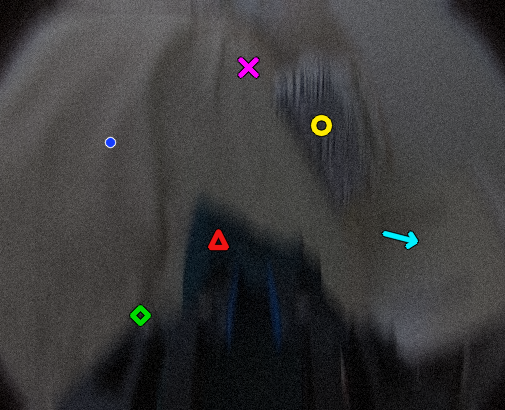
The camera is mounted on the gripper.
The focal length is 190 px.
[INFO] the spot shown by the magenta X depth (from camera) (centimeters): 41.8
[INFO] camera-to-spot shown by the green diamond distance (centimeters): 10.3
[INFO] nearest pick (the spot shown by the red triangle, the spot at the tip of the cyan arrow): spot shown by the red triangle
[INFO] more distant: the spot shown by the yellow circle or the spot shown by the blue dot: spot shown by the yellow circle
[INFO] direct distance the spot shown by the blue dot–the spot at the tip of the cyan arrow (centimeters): 237.4
